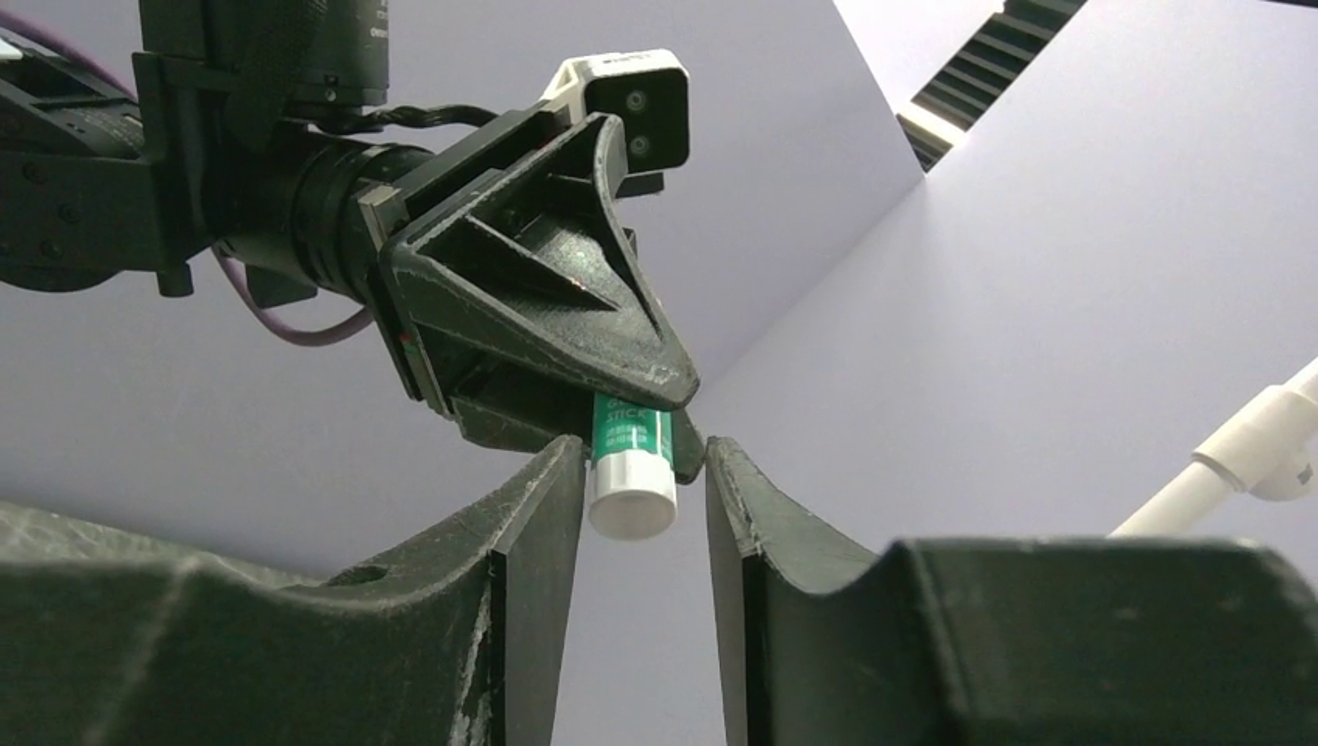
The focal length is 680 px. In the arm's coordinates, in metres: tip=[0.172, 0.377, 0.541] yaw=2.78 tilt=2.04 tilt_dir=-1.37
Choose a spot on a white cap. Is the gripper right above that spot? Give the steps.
White cap: at (633, 495)
Spot straight below the gripper: (639, 459)
Error right in the picture ≈ 0.003 m
Error up in the picture ≈ -0.006 m
Picture right, in the arm's axes = (cos(yaw), sin(yaw)) = (cos(2.78), sin(2.78)) = (-0.935, 0.354)
Picture up, in the arm's axes = (-sin(yaw), cos(yaw)) = (-0.354, -0.935)
Move = error right * picture right + error up * picture up = 0.003 * (-0.935, 0.354) + (-0.006) * (-0.354, -0.935) = (-0.001, 0.007) m
Target = tip + move = (0.172, 0.377) + (-0.001, 0.007) = (0.171, 0.384) m
Distance to move = sqrt((-0.001)^2 + 0.007^2) = 0.007 m
Lined up (within 0.02 m)? 0.007 < 0.02, so yes
